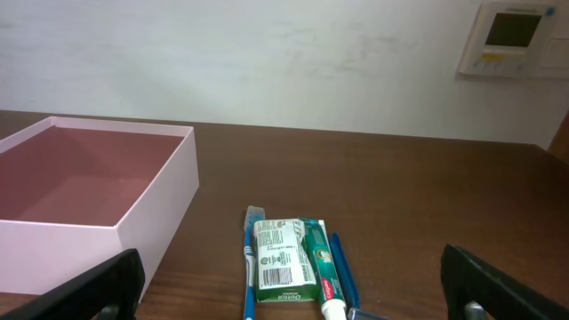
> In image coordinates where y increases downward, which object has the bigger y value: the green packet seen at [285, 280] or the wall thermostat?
the green packet
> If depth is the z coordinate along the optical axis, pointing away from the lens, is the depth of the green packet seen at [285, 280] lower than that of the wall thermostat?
yes
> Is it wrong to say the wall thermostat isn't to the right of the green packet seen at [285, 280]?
yes
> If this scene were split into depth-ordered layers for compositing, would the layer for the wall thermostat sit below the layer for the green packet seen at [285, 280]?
yes
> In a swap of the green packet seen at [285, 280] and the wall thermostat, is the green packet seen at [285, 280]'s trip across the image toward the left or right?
right
